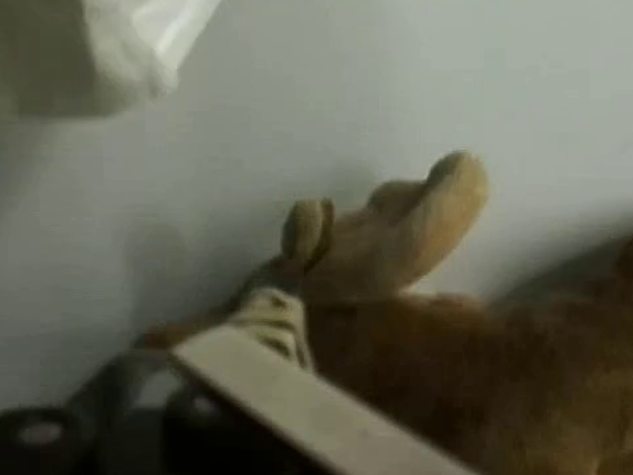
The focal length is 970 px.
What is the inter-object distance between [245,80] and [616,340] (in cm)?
14.1

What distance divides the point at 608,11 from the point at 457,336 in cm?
9.7

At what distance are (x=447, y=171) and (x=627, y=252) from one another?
0.165 feet

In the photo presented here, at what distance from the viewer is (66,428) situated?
10.7cm

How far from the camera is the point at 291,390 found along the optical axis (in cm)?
10.7

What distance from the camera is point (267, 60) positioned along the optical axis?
0.982 feet

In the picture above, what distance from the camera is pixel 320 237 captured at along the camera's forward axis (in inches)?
10.04

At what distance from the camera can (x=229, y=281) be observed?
1.054 ft

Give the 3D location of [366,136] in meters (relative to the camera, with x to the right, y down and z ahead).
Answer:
(0.015, -0.031, 0.292)

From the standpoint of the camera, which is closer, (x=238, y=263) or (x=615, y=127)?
(x=615, y=127)

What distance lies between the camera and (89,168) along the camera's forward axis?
0.33 metres

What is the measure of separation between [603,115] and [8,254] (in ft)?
0.70

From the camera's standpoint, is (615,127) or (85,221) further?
(85,221)

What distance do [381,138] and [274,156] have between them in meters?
0.04

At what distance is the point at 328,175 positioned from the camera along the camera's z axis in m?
0.30

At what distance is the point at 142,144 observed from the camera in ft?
1.06

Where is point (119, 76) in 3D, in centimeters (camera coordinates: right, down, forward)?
(-4.3, -3.6, 21.5)

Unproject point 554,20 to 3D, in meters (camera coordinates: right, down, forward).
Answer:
(0.066, -0.060, 0.262)

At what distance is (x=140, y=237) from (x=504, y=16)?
14.3 cm

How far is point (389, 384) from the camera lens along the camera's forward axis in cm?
24.9
